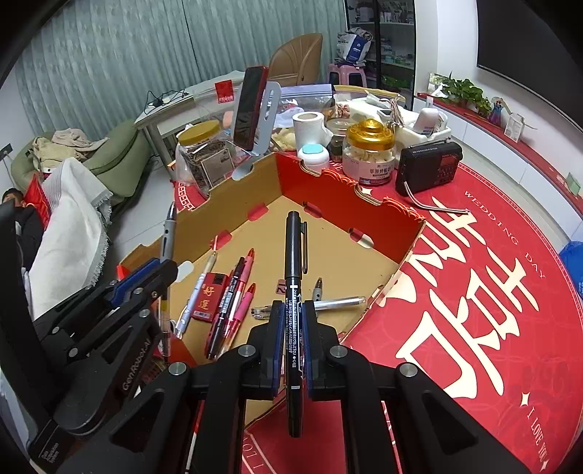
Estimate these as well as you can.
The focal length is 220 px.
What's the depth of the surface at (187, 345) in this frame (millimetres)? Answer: The surface at (187, 345) sits about 242 millimetres away.
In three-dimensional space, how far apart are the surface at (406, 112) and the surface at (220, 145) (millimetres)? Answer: About 431 millimetres.
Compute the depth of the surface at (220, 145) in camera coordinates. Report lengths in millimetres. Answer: Looks like 463 millimetres.
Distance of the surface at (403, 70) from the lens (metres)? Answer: Its depth is about 1.335 metres.
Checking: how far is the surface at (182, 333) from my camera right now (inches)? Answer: Looks like 9.8 inches.
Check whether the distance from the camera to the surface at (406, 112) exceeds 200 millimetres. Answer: Yes
